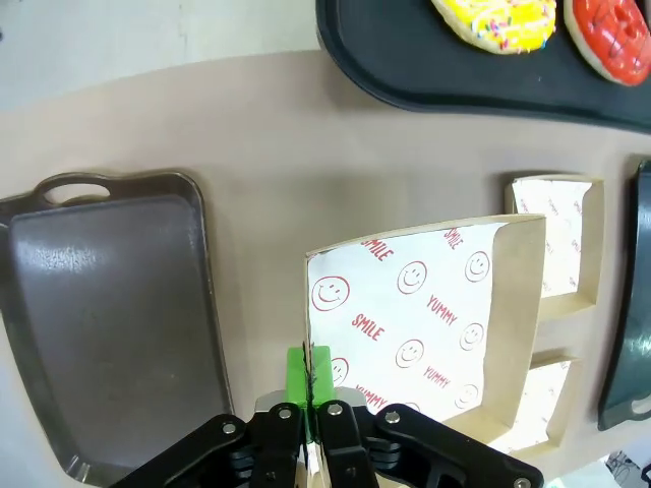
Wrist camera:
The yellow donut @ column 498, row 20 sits 26.3 centimetres from the camera.
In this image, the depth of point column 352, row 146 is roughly 32.1 centimetres.
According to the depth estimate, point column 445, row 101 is 31.3 centimetres from the camera.
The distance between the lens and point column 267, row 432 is 8.9 centimetres.
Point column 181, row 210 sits 32.2 centimetres from the camera.
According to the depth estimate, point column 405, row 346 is 16.7 centimetres from the camera.
